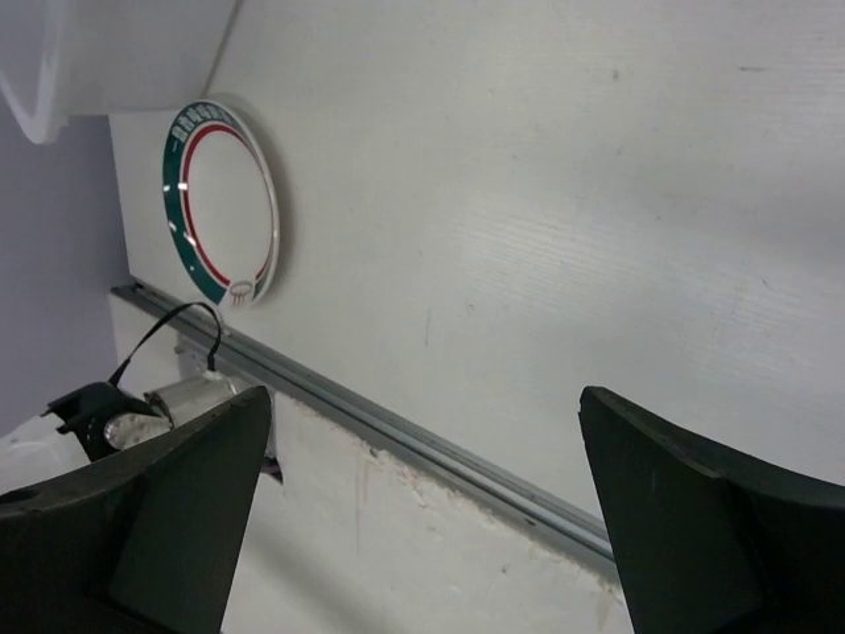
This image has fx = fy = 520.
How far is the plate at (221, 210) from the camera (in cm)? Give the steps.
Actual span ≈ 19.4 cm
Edges: (201, 100), (239, 305)
Apparent span = √((239 − 201)² + (305 − 100)²) = 208 px
Depth = focal length × actual span ÷ apparent span = 520 × 19.4 ÷ 208 = 48.5 cm
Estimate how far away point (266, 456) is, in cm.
58.0
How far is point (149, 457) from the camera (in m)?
0.094
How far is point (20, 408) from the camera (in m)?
0.715
